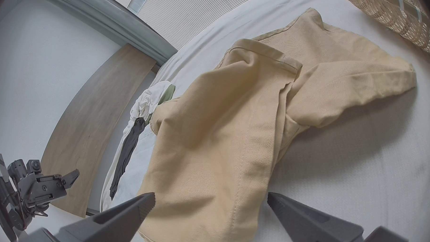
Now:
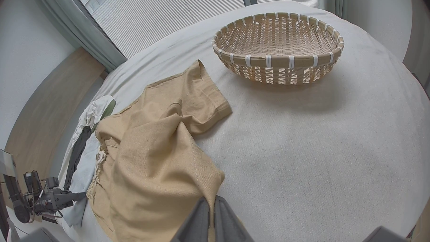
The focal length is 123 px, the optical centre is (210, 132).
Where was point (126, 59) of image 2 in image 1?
[177, 50]
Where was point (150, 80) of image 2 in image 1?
[226, 47]
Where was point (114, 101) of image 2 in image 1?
[172, 86]
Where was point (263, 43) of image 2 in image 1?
out of view
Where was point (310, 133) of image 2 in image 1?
out of view
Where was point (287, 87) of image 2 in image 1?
out of view
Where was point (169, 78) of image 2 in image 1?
[266, 36]
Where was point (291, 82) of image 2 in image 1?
out of view
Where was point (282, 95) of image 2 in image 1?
out of view
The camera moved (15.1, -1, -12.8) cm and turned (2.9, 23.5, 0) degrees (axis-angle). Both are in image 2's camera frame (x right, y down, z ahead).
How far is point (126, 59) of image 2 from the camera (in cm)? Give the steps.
Same point in image 1: (177, 50)
Lens distortion: too large to triangulate
Depth ~ 101.7 cm
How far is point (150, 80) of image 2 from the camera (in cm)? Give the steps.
Same point in image 1: (226, 47)
Lens distortion: too large to triangulate
Depth ~ 42.9 cm
